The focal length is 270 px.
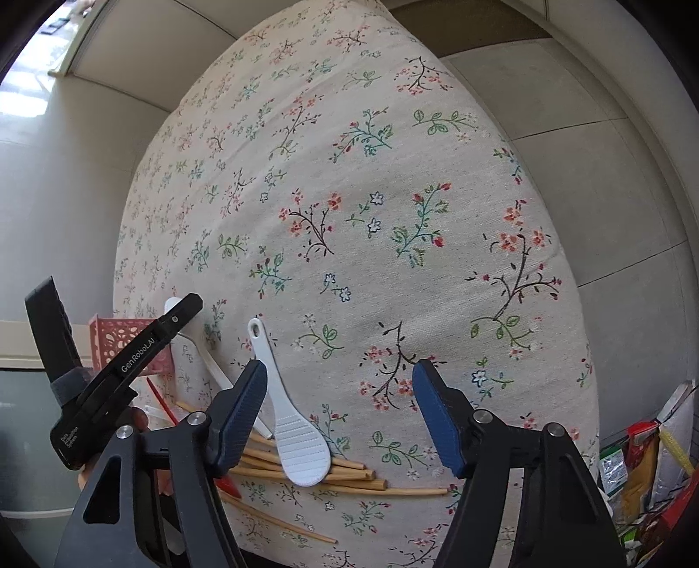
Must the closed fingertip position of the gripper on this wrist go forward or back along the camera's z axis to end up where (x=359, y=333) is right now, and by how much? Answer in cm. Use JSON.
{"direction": "forward", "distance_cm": 3.7}

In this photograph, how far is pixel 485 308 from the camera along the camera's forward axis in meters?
0.13

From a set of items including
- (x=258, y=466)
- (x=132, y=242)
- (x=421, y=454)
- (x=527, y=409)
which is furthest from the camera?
(x=132, y=242)

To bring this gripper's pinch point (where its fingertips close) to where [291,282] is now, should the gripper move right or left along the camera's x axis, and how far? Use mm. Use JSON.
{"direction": "left", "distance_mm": 38}

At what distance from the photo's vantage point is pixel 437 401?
3.36 inches

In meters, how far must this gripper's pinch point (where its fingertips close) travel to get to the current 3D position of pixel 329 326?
0.05

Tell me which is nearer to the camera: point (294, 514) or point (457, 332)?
point (457, 332)

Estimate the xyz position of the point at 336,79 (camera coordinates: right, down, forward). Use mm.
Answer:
(-5, -198, 186)

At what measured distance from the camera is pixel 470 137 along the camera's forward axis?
0.13 meters

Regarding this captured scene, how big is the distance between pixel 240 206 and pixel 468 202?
0.19 m

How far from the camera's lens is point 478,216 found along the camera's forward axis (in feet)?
0.43

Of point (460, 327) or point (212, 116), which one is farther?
point (212, 116)

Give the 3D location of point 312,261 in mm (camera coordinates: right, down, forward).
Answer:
(-20, -24, 185)

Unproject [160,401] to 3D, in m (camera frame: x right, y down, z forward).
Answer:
(-0.229, 0.135, 0.264)

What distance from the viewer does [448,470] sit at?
133 millimetres

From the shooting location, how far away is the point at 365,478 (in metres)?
0.15

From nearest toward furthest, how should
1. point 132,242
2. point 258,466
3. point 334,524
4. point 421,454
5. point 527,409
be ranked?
point 527,409
point 421,454
point 334,524
point 258,466
point 132,242

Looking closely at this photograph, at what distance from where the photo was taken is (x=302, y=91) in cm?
20.5

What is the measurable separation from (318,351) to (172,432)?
12.2 cm

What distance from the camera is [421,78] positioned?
14.6cm

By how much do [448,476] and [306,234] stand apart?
0.630 ft

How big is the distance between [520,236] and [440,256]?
48 mm

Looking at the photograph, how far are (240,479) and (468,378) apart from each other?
0.25 m

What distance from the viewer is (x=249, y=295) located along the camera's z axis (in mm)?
214

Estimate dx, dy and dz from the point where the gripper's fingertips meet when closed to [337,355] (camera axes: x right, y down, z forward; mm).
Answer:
(-4, 3, 44)

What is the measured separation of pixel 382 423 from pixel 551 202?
0.46 m

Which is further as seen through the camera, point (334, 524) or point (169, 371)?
point (169, 371)
